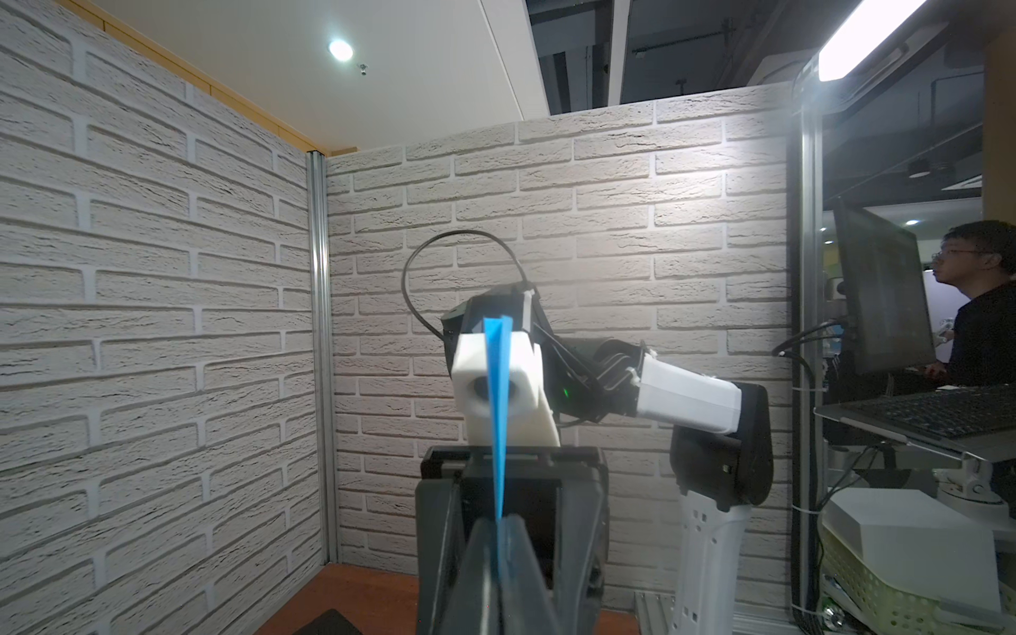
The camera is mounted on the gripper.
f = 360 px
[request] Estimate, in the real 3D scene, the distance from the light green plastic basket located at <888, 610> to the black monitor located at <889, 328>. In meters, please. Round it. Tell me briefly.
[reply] ~0.44 metres
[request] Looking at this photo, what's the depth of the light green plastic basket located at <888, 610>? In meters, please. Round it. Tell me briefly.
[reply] About 0.58 metres from the camera.
